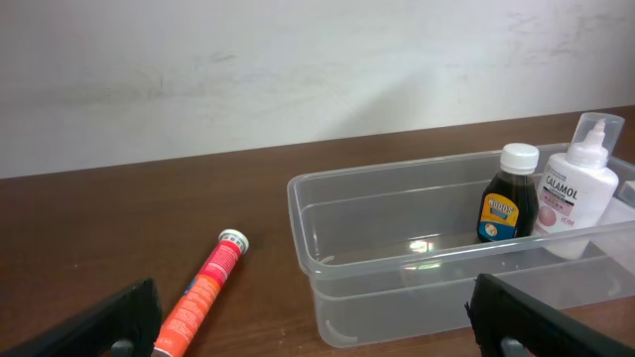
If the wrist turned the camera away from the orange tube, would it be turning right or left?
right
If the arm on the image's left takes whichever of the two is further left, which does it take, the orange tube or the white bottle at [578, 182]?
the orange tube
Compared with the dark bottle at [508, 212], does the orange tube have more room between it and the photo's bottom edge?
no
